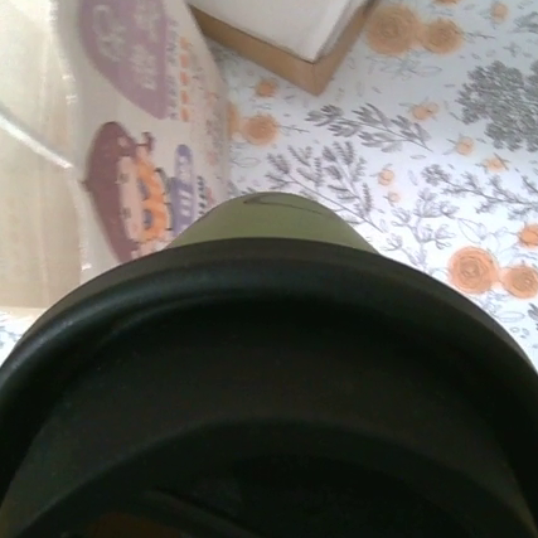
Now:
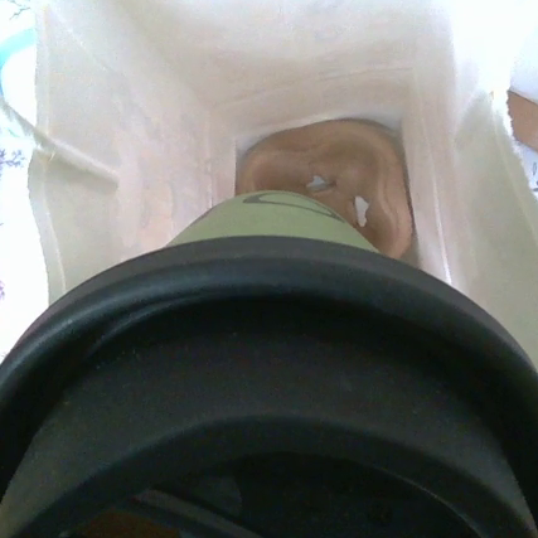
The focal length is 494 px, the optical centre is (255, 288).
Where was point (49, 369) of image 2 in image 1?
on the gripper
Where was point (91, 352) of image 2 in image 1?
on the gripper
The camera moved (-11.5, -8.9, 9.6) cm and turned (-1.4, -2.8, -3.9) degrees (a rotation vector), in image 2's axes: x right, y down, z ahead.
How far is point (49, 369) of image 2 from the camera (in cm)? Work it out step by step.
Same point in image 1: it moves with the camera, so can't triangulate
Estimated depth ≈ 6.3 cm
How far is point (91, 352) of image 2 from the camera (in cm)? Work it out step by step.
Same point in image 1: it moves with the camera, so can't triangulate
Estimated depth ≈ 6.3 cm
